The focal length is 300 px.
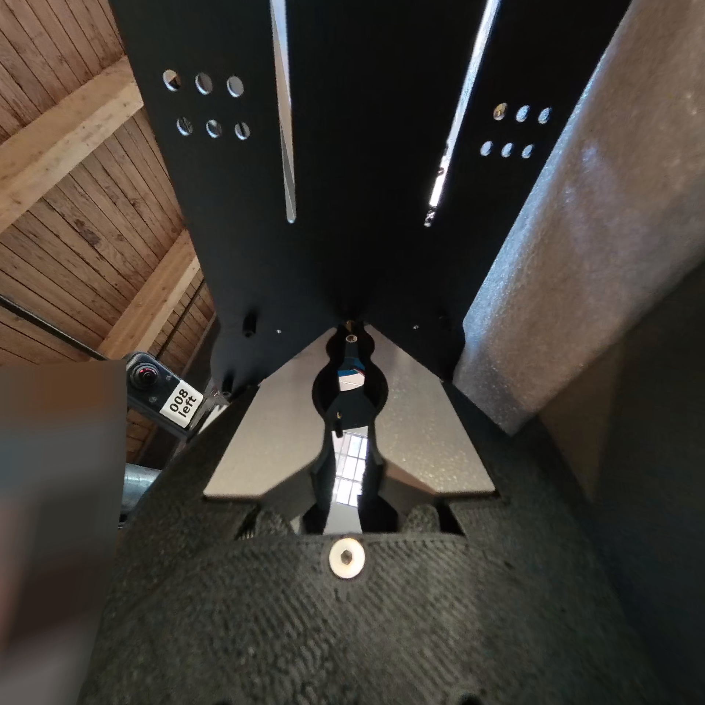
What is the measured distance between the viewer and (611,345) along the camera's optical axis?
2.57 inches

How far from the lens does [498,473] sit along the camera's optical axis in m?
0.068

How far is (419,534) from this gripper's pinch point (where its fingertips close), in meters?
0.110

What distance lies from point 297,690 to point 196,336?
4059 mm

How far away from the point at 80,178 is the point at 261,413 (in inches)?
118.49

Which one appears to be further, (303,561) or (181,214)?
(181,214)

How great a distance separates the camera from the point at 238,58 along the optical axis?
78 millimetres

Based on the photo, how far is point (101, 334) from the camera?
243.4cm

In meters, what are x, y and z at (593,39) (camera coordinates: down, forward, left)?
(-0.089, 0.084, -0.068)

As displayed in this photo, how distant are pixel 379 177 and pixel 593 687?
0.126 metres

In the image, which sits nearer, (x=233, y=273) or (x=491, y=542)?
(x=491, y=542)

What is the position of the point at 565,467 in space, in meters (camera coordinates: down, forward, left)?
(0.029, 0.074, -0.053)

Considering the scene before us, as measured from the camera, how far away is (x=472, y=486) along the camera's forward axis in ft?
0.215

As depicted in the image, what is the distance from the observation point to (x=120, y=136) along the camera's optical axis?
2.296 metres

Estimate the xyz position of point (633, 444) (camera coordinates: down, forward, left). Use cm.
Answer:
(1.7, 5.6, -5.3)

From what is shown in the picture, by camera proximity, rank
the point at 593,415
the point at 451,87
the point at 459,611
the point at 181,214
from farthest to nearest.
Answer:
1. the point at 181,214
2. the point at 451,87
3. the point at 593,415
4. the point at 459,611

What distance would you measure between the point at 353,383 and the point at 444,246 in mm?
103

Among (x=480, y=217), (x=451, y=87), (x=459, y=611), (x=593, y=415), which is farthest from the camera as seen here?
(x=480, y=217)

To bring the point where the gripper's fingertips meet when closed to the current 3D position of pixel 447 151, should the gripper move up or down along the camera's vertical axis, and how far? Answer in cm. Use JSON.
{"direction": "up", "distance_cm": 5.6}

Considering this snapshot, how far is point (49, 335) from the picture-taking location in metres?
2.053

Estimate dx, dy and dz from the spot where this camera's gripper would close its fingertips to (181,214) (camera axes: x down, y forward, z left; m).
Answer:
(-1.394, 2.874, 1.752)

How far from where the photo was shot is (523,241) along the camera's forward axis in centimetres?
12.0

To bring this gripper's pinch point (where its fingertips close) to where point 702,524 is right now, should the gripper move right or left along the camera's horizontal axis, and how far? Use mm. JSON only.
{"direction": "right", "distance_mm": 51}

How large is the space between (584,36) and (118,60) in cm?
345.3

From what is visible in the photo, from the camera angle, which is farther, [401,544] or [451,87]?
[451,87]

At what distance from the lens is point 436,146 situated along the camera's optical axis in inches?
3.92

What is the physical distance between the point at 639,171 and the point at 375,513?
0.163 meters
